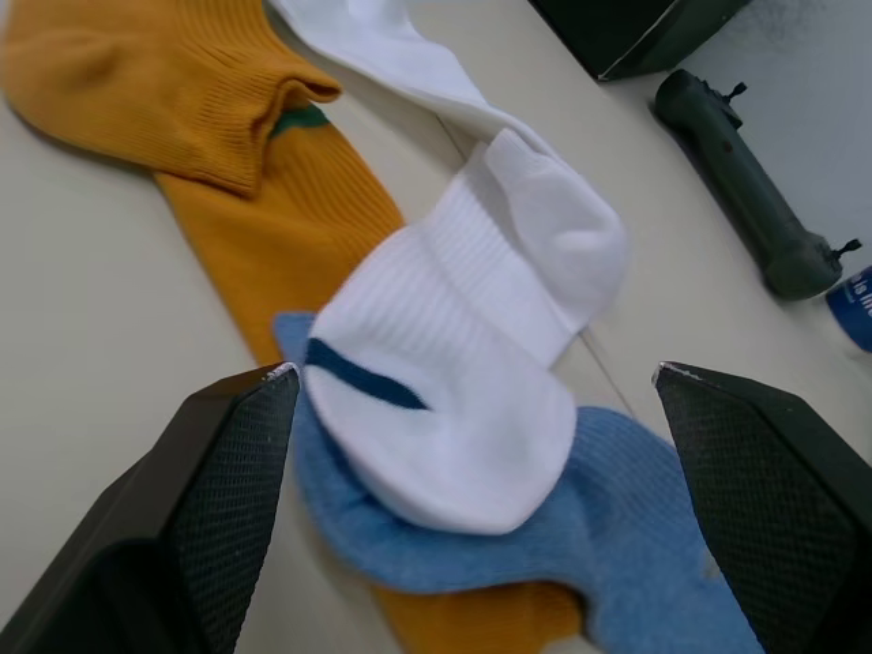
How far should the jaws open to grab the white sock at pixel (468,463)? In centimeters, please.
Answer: 8 centimeters
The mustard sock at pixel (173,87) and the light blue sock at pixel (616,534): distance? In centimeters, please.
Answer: 19 centimeters
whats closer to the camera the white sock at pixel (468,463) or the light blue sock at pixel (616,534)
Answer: the white sock
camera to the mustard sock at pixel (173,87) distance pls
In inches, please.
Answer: 6 inches
